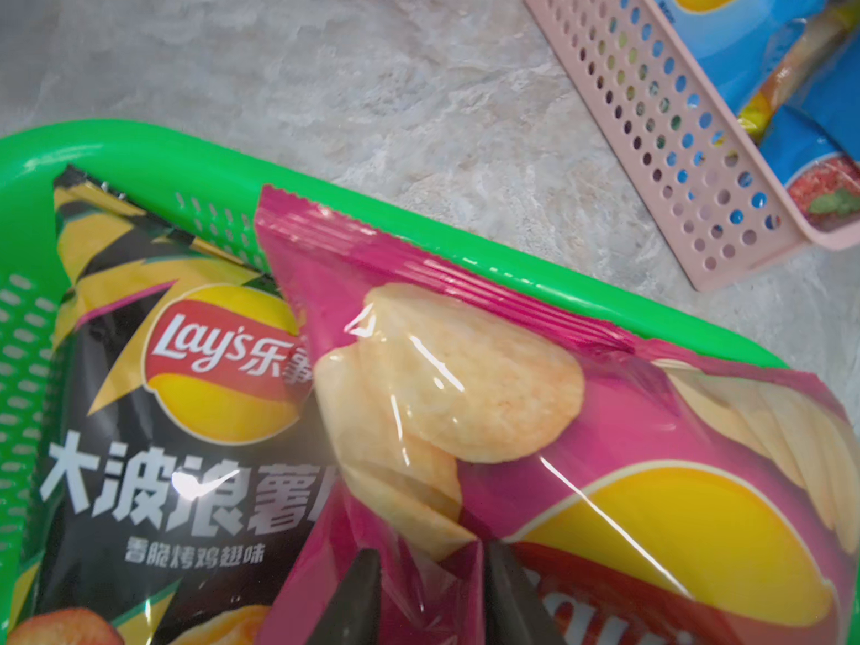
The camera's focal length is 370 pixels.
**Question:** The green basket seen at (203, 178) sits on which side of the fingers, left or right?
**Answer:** The answer is left.

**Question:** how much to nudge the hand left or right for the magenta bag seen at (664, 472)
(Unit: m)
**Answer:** About 0.052 meters right, I think.

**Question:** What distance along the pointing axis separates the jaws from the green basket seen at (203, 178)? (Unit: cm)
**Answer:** Close to 10.0 centimeters.

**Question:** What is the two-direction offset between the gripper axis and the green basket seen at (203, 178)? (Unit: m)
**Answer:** Go 0.094 meters left and 0.079 meters up.

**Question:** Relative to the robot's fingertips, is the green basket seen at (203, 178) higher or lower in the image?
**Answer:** The green basket seen at (203, 178) is higher in the image.

